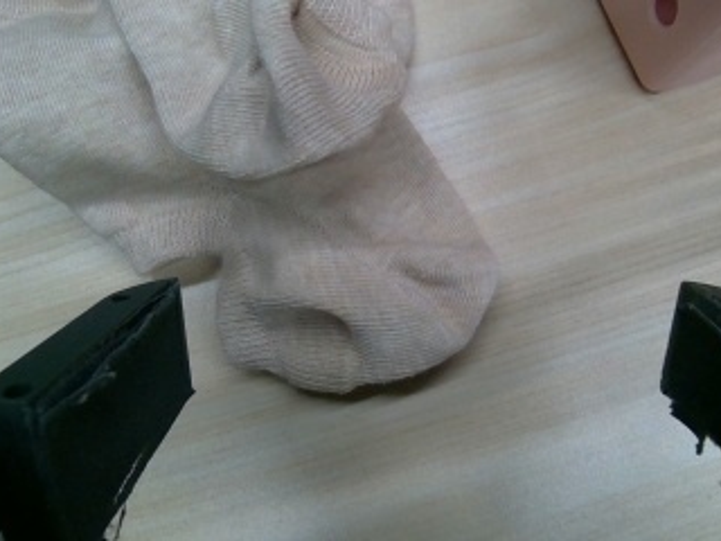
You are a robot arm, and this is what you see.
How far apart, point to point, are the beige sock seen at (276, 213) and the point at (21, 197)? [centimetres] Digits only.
7.2
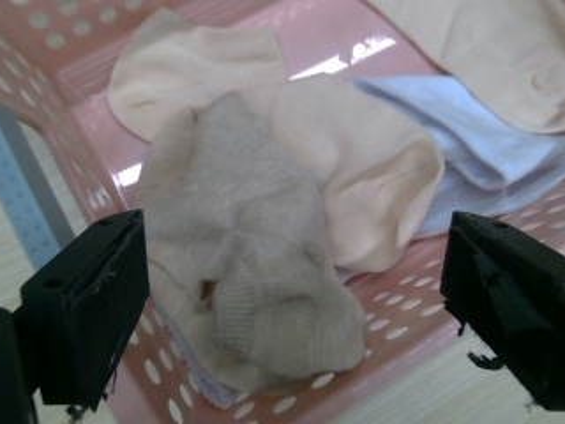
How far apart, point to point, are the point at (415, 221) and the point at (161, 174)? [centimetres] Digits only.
12.4
